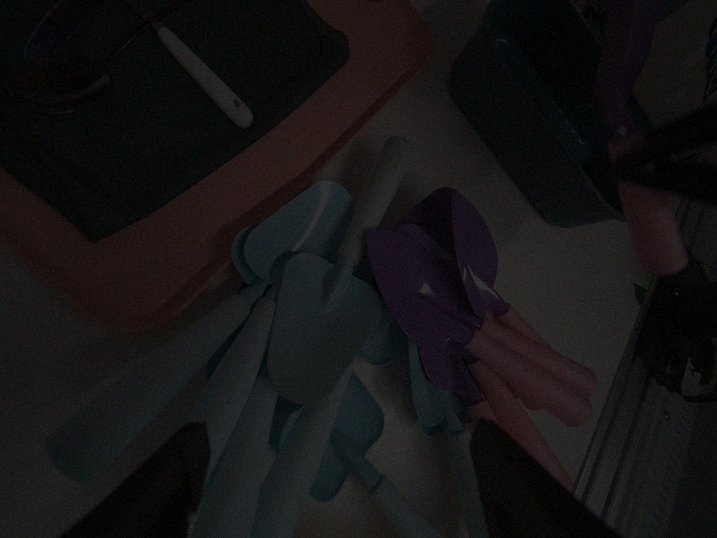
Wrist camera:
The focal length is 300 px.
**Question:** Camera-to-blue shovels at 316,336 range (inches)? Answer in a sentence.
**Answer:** It's 7.8 inches away.

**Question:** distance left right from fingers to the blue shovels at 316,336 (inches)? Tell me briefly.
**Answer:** Approximately 0.6 inches to the left.

